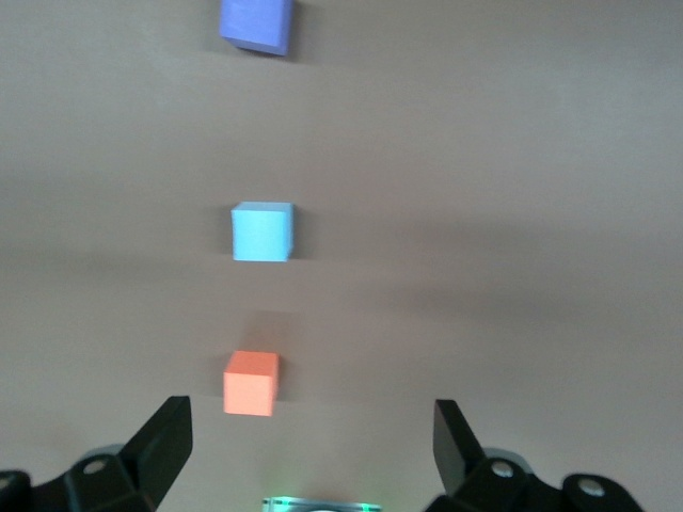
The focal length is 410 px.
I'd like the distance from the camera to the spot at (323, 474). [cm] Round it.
67
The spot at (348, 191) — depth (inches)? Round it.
21
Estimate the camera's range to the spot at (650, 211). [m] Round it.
0.54
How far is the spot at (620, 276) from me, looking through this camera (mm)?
568
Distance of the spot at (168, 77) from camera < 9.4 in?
no
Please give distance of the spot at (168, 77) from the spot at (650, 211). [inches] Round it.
25
